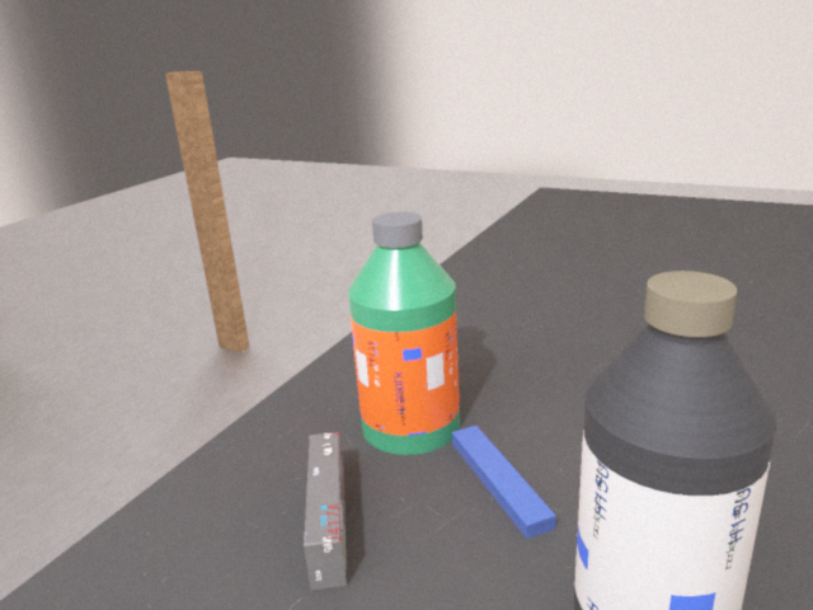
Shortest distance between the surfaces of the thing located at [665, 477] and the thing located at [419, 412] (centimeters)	13
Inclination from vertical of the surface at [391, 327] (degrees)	0
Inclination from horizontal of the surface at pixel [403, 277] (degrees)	55
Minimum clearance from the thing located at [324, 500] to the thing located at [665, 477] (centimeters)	11
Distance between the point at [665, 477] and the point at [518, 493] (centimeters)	15
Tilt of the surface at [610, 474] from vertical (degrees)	1
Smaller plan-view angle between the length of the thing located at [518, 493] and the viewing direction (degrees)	20
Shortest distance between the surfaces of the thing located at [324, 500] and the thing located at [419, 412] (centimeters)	3
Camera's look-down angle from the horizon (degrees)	24
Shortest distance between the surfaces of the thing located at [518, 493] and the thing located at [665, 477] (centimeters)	3
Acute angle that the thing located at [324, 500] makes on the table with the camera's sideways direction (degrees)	84
